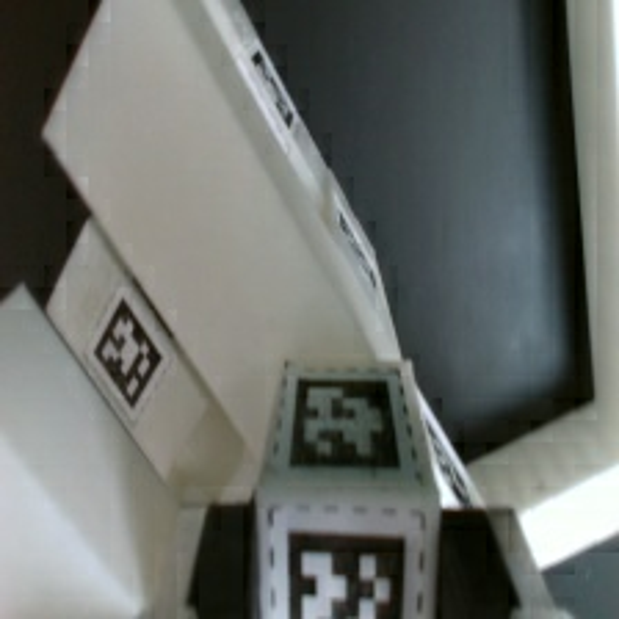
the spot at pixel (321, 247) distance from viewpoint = 10.7cm
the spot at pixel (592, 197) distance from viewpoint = 18.2cm
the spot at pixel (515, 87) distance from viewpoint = 18.6cm
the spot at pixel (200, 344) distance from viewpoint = 10.8cm
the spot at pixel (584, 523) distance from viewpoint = 19.0cm
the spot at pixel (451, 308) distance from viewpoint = 20.4cm
